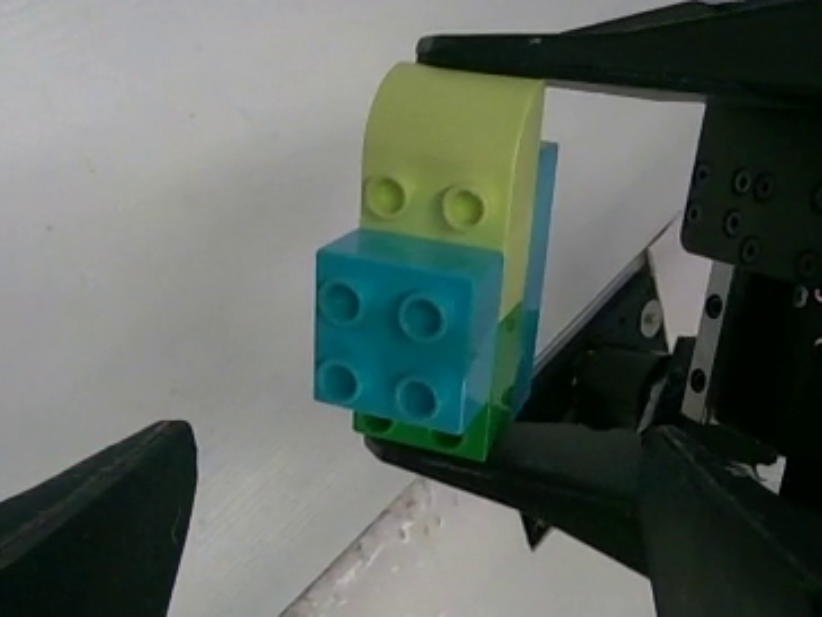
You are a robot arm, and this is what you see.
What width must the gripper clear to close on the teal two-by-two studded brick at (403, 303)? Round it. About 3 cm.
